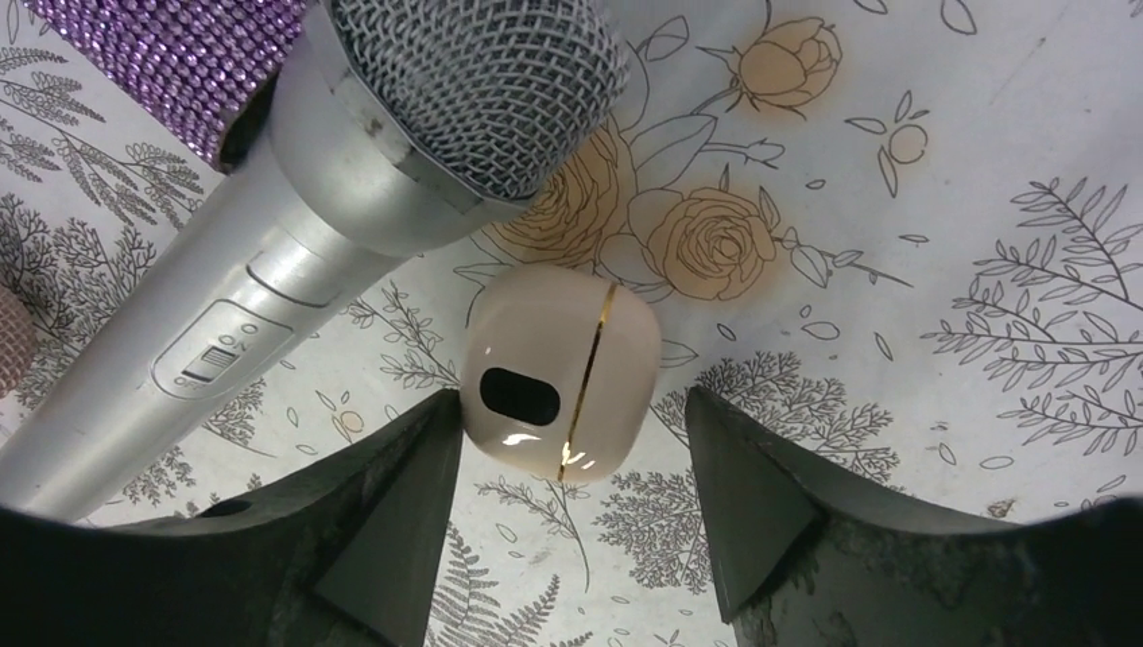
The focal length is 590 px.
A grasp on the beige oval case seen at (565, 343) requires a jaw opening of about 4 cm.
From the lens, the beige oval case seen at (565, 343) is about 12 cm away.
